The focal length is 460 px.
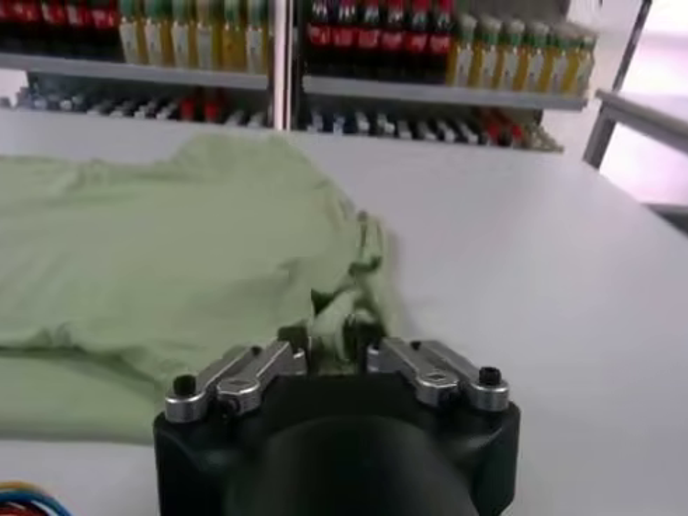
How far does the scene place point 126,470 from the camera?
0.233 meters

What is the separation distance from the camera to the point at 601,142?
4.094ft

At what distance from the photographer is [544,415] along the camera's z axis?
29.0cm

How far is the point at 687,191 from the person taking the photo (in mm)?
2167

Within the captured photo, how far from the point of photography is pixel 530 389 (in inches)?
12.18

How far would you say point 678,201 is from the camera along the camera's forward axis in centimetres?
220.0

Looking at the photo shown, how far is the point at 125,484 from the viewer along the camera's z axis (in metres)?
0.227

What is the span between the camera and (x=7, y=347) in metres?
0.290
